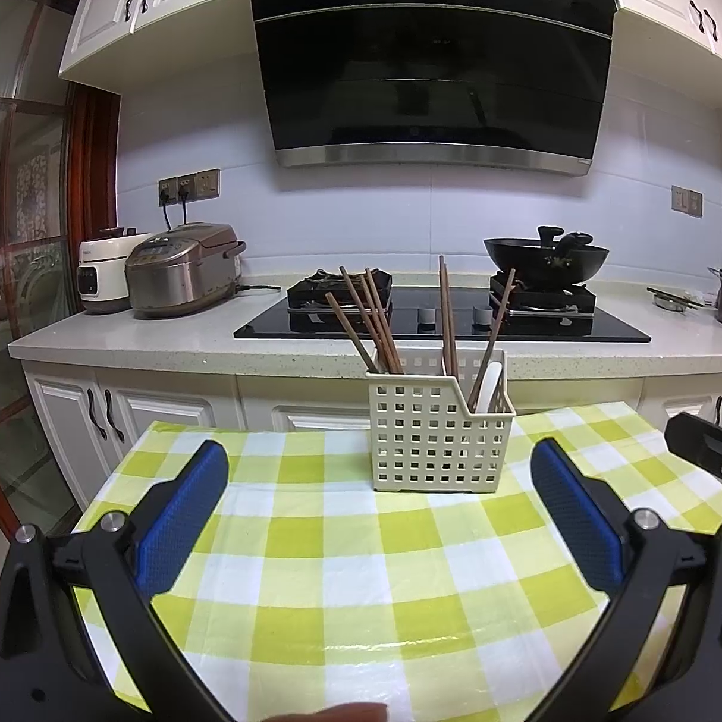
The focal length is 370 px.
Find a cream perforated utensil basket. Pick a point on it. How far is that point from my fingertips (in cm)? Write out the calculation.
Where the fingertips would meet: pixel (379, 436), depth ≈ 13.1 cm
Cream perforated utensil basket: pixel (429, 443), depth ≈ 36.1 cm
Ahead = object depth - fingertip depth = 36.1 - 13.1 = 23.0 cm
Right of the fingertips ≈ 5.0 cm
Down from the fingertips ≈ 7.0 cm
Total distance = sqrt(ahead^2 + right^2 + down^2) = sqrt(23.0^2 + 5.0^2 + 7.0^2) = 24.6 cm
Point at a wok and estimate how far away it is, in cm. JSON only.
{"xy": [548, 264], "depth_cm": 67.4}
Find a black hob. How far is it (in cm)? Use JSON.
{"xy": [290, 326], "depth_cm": 66.7}
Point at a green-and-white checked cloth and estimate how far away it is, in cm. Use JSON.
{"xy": [316, 592], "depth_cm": 25.8}
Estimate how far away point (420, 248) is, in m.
1.073
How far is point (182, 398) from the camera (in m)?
0.631
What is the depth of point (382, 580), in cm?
27.3
